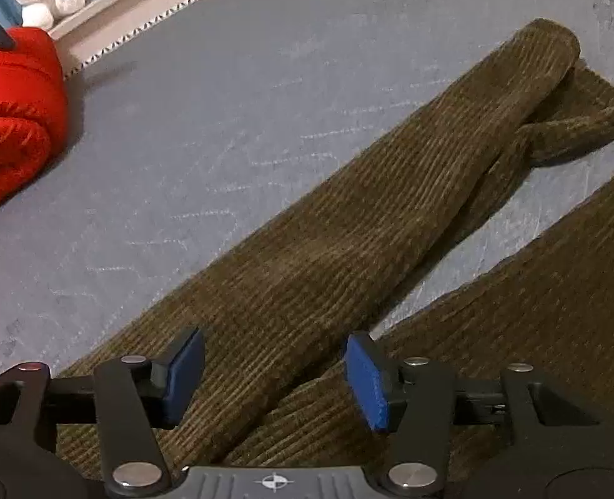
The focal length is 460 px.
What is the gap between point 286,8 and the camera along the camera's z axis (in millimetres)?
765

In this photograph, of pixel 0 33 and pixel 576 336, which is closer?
pixel 576 336

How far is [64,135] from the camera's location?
28.65 inches

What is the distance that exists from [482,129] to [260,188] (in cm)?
20.6

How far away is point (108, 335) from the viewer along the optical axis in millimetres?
374

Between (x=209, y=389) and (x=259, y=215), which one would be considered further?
(x=259, y=215)

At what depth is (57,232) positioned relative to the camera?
0.539 metres

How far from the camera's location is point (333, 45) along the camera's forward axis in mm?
584

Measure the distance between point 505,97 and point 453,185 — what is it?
0.335 ft

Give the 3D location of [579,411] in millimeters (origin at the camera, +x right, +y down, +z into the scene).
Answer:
(52, 31, 74)

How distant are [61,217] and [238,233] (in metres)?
0.315

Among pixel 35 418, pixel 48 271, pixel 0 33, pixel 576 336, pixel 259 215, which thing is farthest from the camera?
pixel 0 33

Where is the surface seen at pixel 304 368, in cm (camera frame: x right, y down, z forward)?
(-0.1, 6.7, 26.0)

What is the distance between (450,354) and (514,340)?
0.121 ft

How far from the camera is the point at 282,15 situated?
742mm

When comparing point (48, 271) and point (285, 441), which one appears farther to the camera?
point (48, 271)

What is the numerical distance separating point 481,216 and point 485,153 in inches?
1.75

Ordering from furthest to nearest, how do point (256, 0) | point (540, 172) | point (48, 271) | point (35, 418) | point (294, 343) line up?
point (256, 0)
point (48, 271)
point (540, 172)
point (294, 343)
point (35, 418)

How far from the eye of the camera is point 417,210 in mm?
305

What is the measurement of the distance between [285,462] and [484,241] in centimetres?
18.7

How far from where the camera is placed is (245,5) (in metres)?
0.875

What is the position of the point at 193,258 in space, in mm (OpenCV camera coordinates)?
(-98, 8, 398)

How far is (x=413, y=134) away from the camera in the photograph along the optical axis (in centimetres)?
34.2
